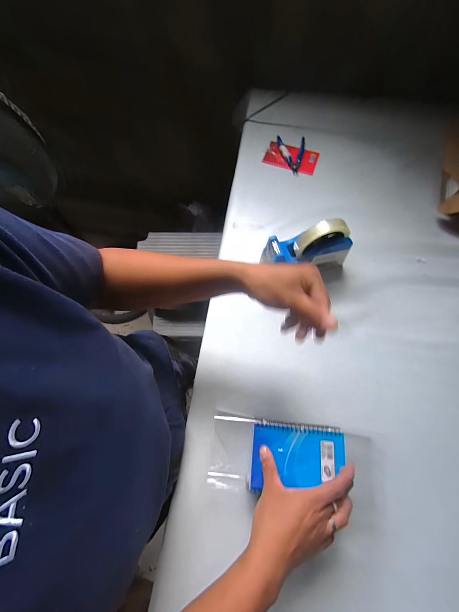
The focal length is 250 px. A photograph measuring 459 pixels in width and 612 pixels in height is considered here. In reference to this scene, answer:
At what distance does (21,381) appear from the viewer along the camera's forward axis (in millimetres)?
157

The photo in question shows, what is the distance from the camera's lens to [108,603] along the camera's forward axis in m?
0.184

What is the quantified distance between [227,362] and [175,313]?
730mm

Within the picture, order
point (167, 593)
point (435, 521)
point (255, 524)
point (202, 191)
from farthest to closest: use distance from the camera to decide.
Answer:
1. point (202, 191)
2. point (435, 521)
3. point (167, 593)
4. point (255, 524)

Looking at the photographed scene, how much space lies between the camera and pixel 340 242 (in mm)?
442

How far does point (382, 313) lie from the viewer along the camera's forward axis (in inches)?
18.84

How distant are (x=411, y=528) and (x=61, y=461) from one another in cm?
48.5

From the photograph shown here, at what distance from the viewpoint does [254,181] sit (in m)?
0.593

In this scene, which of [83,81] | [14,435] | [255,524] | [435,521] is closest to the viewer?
[14,435]

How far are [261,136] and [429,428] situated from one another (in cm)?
72.9

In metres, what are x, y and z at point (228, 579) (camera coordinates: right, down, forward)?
(-0.001, 0.274, 0.245)

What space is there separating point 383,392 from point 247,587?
344mm

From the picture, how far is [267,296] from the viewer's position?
27.7cm

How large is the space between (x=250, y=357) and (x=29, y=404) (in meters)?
0.342

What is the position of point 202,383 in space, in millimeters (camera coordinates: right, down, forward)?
(-48, 139, 438)

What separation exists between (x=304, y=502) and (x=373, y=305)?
360 mm

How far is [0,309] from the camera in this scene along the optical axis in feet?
0.511

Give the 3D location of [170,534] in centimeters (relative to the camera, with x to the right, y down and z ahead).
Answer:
(-8.3, 32.3, 34.6)

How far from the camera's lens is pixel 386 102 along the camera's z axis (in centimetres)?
66.2

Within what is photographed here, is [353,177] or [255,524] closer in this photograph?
[255,524]

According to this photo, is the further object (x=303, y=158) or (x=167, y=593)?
(x=303, y=158)

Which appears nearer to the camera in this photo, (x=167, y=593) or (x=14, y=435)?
(x=14, y=435)

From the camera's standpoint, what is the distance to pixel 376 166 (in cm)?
60.6
